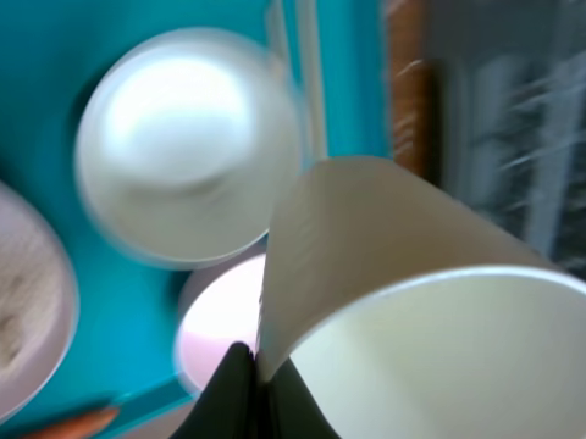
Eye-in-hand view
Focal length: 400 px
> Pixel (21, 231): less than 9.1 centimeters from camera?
no
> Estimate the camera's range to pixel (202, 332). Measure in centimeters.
approx. 27.1 centimeters
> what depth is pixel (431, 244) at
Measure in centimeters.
approx. 8.9 centimeters
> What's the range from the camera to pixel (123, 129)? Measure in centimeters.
approx. 21.5 centimeters
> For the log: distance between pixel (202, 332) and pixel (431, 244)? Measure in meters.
approx. 0.217 meters
